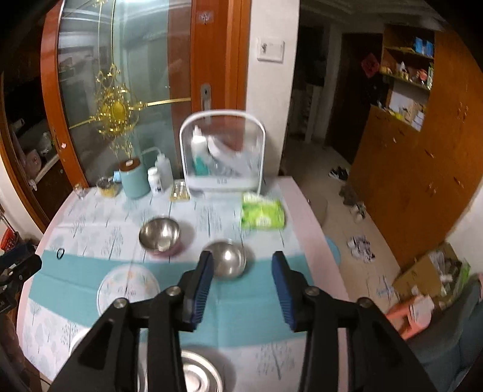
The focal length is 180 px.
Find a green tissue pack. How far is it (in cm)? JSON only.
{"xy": [260, 213], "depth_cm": 53.8}
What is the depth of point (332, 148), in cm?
288.8
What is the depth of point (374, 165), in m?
1.513
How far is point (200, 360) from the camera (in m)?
0.282
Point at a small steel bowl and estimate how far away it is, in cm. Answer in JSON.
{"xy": [160, 233], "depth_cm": 47.7}
